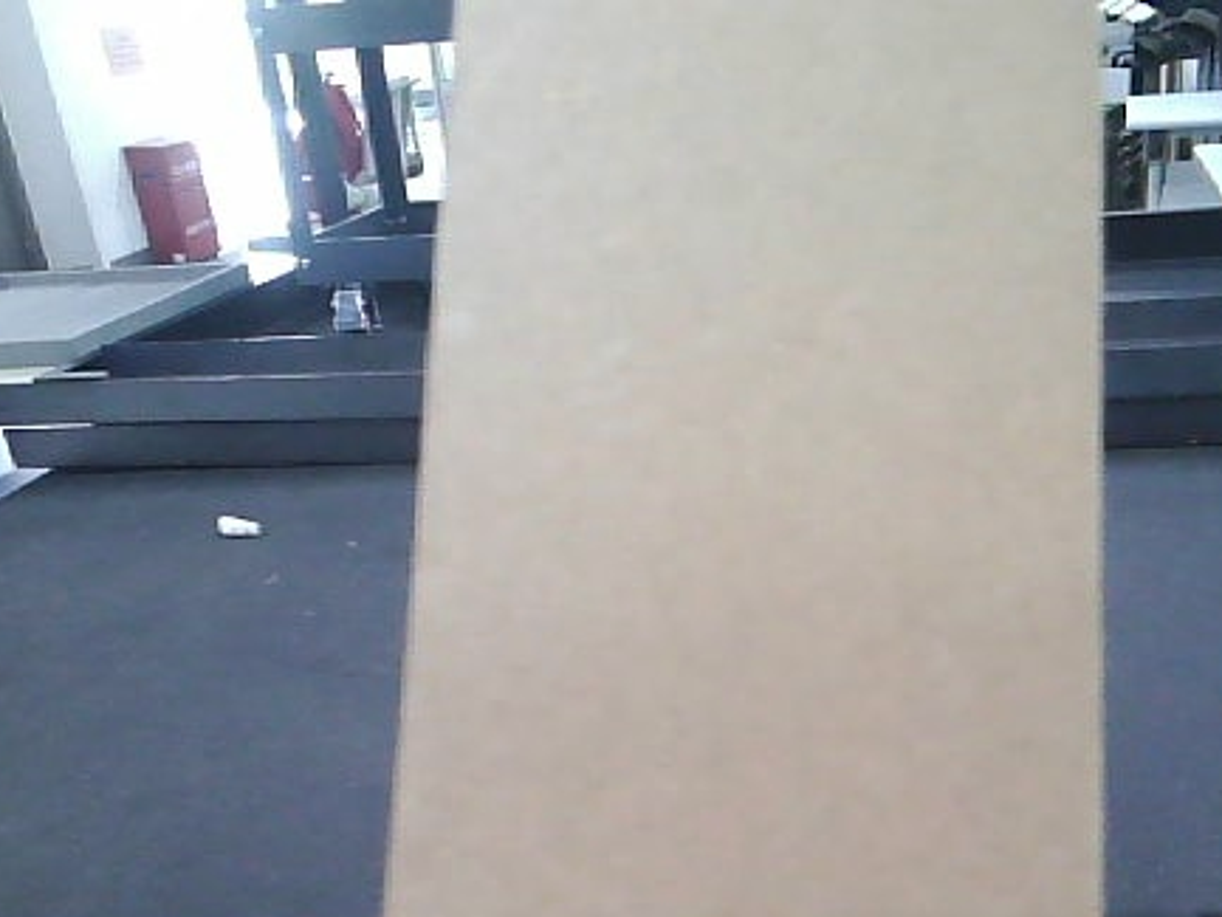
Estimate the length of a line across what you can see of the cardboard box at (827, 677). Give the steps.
Physical size ≈ 4.6 cm
Endpoints: (404, 677), (1102, 677)
Size in the image = 1102 - 404 = 698 px
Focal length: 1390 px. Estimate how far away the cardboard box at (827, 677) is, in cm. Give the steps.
Depth = focal length · physical size / size in the image = 1390 · 4.6 / 698 = 9.2 cm
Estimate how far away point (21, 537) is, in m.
1.094
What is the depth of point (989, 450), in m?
0.092
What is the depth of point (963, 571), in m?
0.091
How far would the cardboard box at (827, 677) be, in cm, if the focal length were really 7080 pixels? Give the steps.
Depth = focal length · physical size / size in the image = 7080 · 4.6 / 698 = 46.7 cm
